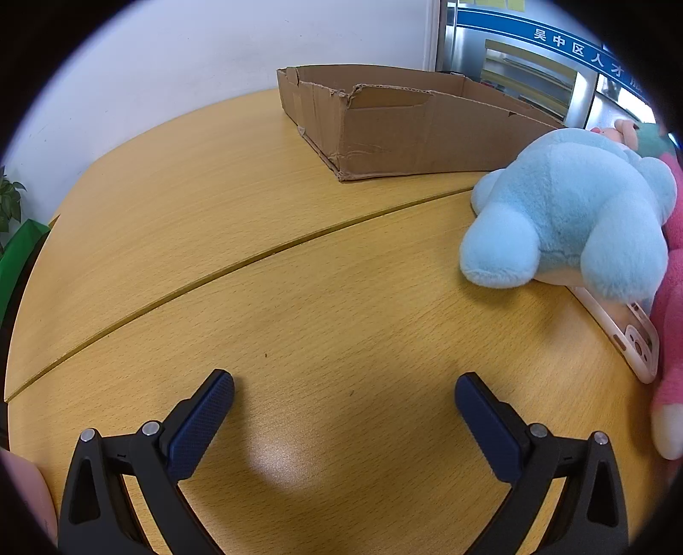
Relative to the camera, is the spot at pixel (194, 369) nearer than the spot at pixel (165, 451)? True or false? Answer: false
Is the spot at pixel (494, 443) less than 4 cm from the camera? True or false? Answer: false
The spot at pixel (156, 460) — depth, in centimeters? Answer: 4.6 cm
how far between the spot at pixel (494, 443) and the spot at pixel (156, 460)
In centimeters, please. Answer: 10.0 cm
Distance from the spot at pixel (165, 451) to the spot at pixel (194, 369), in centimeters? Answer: 7.5 cm
